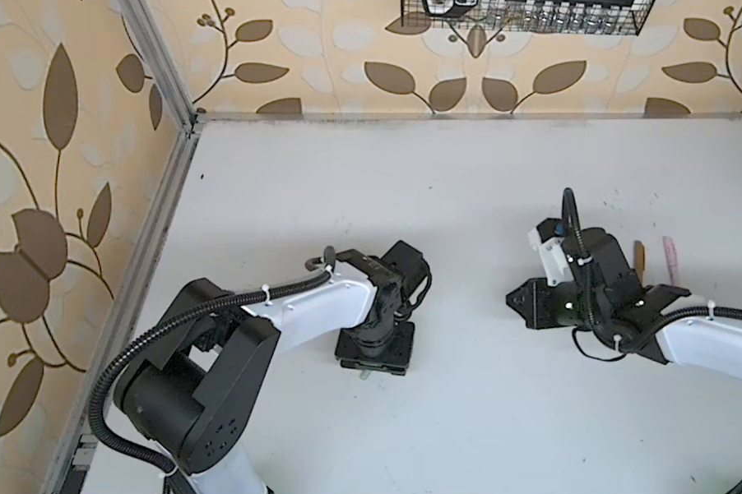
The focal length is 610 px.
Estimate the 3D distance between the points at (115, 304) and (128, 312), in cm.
4.7
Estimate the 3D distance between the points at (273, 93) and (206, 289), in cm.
76.3
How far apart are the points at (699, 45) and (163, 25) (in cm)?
98.0
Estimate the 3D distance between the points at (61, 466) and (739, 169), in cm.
121.3
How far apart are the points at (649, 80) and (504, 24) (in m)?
0.437
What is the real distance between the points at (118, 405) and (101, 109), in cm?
64.7
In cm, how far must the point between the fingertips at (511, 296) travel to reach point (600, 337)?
21.9
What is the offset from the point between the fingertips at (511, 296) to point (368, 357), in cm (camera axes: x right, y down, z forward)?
-20.2, 6.4, -9.1
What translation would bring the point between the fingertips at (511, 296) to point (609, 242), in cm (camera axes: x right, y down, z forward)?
9.0, -10.0, -19.6
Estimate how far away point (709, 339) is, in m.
0.574
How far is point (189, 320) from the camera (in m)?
0.457
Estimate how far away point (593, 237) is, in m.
0.731
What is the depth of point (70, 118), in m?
0.911
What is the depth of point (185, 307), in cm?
49.6
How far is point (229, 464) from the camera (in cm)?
56.1
